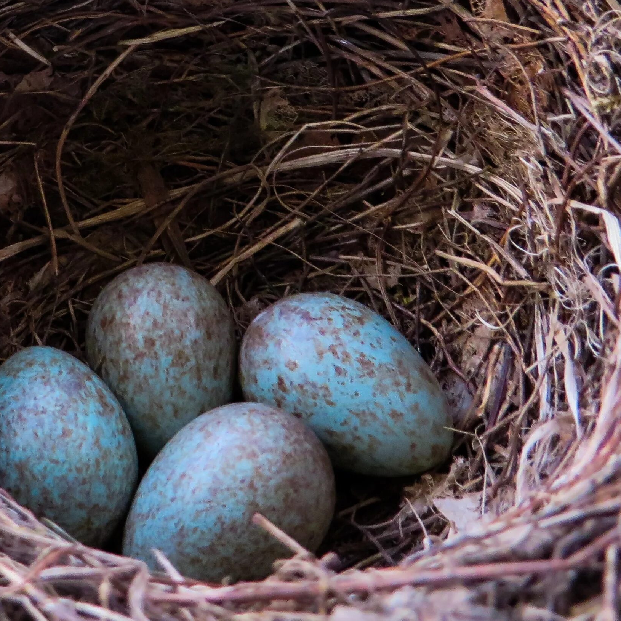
Side to side, the width of the speckled blue egg located at (231, 493) is about 0.8 inches.
The longest visible dimension of the pale blue eggshell located at (347, 383) is 1.2 inches.
Along the camera's viewing axis, the egg clutch located at (199, 428) is 6.1 inches out.
